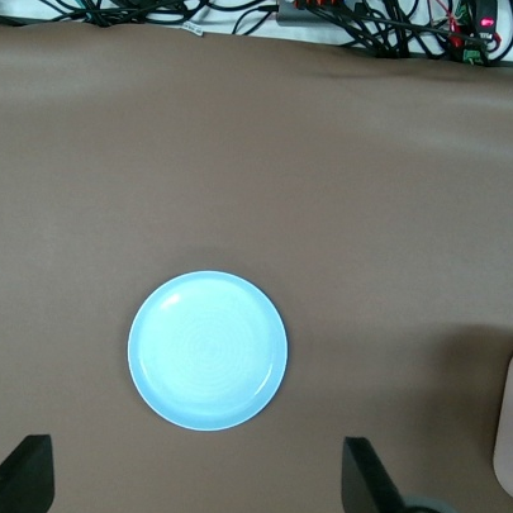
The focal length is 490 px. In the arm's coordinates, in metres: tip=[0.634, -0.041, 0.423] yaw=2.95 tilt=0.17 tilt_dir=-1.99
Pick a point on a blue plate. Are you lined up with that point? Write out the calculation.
Blue plate: at (208, 351)
Where the gripper would land: (207, 359)
Gap right in the picture ≈ 0.001 m
Gap up in the picture ≈ 0.009 m
Picture right, in the arm's axes = (cos(yaw), sin(yaw)) = (cos(2.95), sin(2.95)) = (-0.982, 0.190)
Picture up, in the arm's axes = (-sin(yaw), cos(yaw)) = (-0.190, -0.982)
Move = gap right × picture right + gap up × picture up = 0.001 × (-0.982, 0.190) + 0.009 × (-0.190, -0.982) = (-0.003, -0.009) m
New position = tip + move = (0.634, -0.041) + (-0.003, -0.009) = (0.631, -0.050) m
Distance to move = √((-0.003)² + (-0.009)²) = 0.009 m
Lined up (within 0.02 m)? 0.009 < 0.02, so yes
